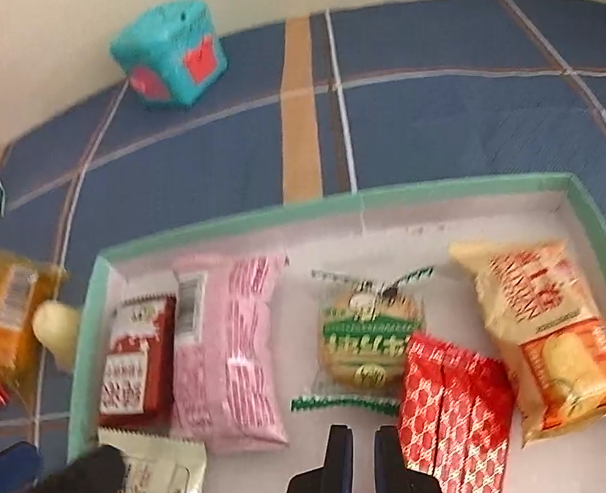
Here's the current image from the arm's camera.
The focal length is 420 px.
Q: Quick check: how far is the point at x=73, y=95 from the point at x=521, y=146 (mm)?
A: 510 mm.
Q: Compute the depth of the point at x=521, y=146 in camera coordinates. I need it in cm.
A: 25.7 cm.
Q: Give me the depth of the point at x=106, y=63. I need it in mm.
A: 448 mm.
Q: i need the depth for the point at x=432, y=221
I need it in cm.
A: 23.6 cm.
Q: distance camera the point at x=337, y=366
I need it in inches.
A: 7.1 in.
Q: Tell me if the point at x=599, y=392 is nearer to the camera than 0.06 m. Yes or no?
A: No.
